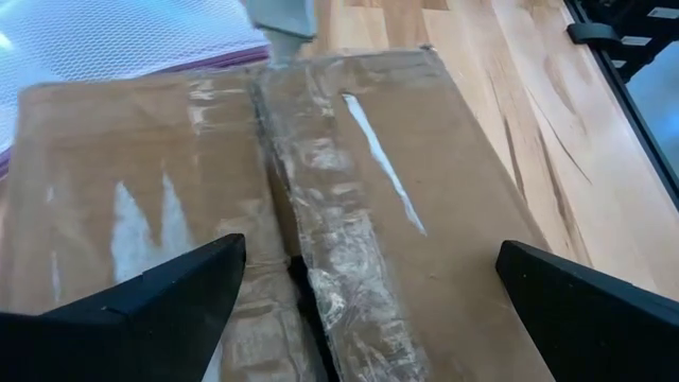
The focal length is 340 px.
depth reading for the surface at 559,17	384 mm
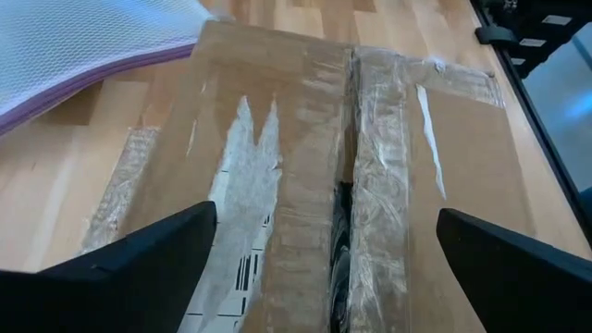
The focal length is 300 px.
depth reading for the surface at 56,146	230 mm
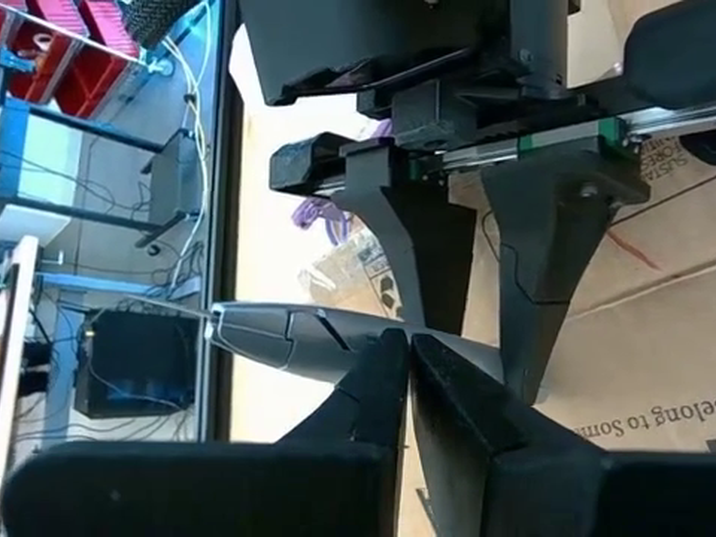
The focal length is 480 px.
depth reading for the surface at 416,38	115 mm
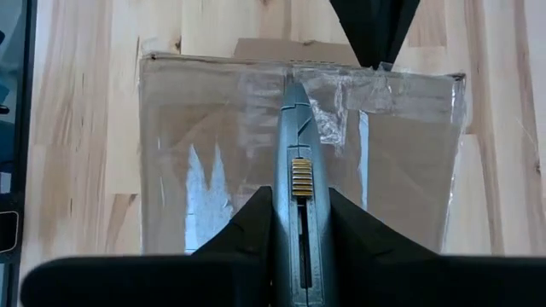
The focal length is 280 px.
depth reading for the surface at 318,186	87 mm
